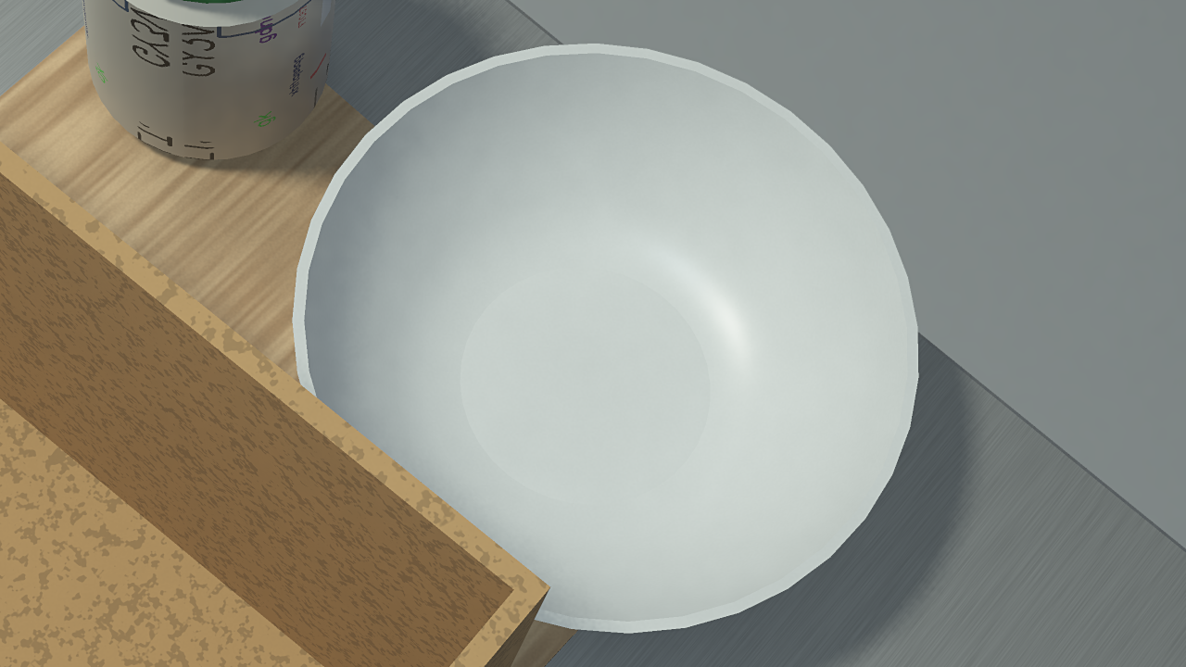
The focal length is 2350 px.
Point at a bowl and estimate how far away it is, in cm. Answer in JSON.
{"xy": [616, 327], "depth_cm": 66.2}
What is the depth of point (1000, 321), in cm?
172.5
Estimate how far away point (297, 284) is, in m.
0.604
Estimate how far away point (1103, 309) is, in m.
1.741
